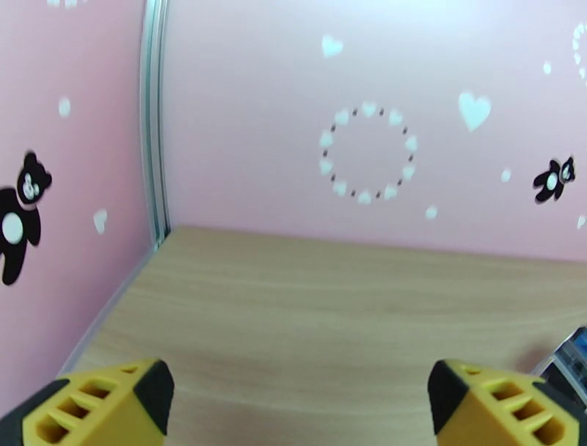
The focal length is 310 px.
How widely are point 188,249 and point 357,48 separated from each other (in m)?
0.420

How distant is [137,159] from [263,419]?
44.2 centimetres

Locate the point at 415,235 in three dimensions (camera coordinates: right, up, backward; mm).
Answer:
(221, -14, -541)

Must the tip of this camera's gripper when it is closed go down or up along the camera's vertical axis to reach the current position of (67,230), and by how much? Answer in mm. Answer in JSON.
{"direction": "up", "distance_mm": 45}

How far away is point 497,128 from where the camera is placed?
436 mm

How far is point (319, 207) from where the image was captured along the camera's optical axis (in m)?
0.537

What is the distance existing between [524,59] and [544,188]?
0.873ft

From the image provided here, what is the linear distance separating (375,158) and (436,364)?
0.442 metres

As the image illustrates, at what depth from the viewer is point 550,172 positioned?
1.483 feet

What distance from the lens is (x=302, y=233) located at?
0.559 m

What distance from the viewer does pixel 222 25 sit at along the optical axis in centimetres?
40.6

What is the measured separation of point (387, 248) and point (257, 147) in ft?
0.933

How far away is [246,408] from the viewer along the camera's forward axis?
0.250 meters

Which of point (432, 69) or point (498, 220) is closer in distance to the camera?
point (432, 69)

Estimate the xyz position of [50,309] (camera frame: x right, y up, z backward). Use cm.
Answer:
(-29.7, -9.7, -26.7)

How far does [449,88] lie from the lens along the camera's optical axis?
1.379ft

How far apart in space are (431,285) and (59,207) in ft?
1.756

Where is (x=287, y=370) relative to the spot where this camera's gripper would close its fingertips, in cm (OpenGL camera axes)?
(-1.1, -10.0, -20.7)

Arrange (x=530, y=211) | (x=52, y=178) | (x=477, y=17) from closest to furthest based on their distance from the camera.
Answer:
(x=52, y=178) → (x=477, y=17) → (x=530, y=211)

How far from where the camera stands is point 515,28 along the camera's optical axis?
1.110ft

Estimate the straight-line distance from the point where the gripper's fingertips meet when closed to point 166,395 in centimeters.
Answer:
4.7

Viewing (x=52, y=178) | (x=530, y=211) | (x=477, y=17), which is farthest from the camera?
(x=530, y=211)

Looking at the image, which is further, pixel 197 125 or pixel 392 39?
pixel 197 125

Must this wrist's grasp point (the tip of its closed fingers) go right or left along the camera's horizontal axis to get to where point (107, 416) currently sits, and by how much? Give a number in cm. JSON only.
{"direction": "left", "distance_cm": 4.8}

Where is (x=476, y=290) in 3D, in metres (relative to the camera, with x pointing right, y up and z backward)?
(0.292, -0.101, -0.427)

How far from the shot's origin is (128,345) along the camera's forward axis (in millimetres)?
295
